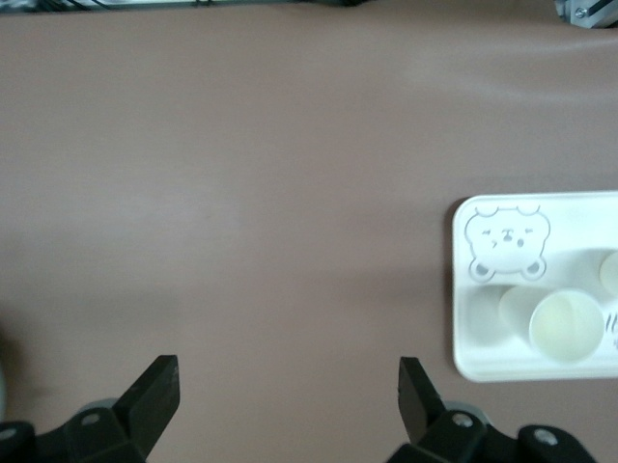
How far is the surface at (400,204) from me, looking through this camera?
~0.447 metres

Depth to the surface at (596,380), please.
~0.457 metres

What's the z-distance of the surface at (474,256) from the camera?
~0.446 metres

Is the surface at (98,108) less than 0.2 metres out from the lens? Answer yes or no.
no

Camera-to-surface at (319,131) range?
~0.443 metres

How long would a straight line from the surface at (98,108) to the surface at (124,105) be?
~0.032 metres

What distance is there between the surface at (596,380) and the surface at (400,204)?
~0.327 metres

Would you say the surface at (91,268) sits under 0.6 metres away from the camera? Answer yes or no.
yes

